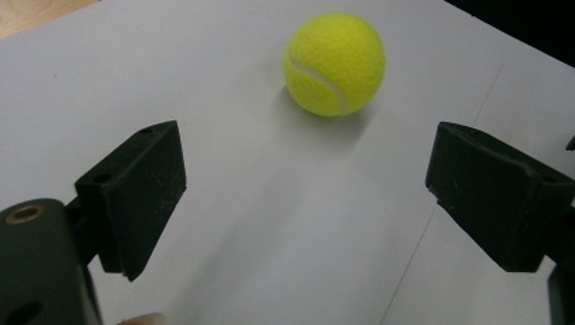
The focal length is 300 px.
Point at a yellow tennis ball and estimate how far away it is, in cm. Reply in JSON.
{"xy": [334, 62], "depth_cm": 16.9}
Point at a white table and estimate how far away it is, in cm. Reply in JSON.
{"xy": [224, 81], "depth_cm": 21.6}
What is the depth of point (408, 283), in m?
0.17
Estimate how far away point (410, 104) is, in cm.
24.1
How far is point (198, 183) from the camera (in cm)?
17.2
